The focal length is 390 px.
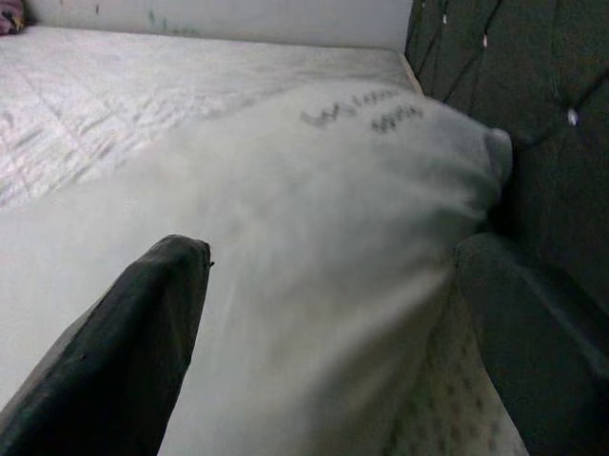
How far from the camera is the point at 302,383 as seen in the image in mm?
169

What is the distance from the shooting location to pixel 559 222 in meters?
0.345

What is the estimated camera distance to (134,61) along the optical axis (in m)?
1.015

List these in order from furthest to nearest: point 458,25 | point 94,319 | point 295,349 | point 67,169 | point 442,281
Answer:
1. point 458,25
2. point 67,169
3. point 442,281
4. point 295,349
5. point 94,319

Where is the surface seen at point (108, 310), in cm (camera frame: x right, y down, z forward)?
(-3.2, 1.4, 6.4)

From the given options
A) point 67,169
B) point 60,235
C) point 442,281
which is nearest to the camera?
point 60,235

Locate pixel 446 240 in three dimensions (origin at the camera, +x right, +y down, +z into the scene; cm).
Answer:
(10.8, 1.1, 29.4)

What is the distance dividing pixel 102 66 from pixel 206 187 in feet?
3.067

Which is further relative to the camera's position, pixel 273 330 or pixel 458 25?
pixel 458 25

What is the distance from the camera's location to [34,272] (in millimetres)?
207

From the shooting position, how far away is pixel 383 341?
207 mm

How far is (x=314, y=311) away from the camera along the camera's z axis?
0.645 feet

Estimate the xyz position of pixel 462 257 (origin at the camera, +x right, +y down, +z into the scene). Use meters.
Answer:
(0.042, 0.009, 0.102)

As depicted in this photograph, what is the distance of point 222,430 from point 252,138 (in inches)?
8.23

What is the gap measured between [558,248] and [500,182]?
10.2cm

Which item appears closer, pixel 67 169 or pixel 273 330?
pixel 273 330

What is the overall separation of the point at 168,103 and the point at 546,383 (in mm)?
842

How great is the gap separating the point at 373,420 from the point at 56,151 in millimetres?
639

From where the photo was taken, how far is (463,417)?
0.966 ft

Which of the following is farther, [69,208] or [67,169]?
[67,169]

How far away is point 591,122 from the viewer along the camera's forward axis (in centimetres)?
31.7

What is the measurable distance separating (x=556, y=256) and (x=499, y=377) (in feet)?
1.047

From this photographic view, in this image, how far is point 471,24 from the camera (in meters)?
0.604
